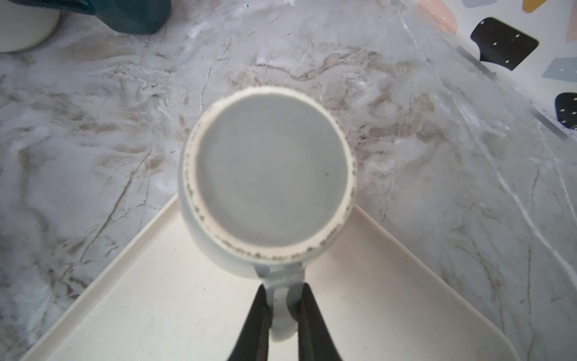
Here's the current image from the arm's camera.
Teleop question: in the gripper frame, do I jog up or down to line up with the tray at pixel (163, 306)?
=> down
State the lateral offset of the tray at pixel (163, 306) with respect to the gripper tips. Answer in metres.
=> 0.09 metres left
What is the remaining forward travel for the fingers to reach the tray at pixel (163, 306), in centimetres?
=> 3 centimetres
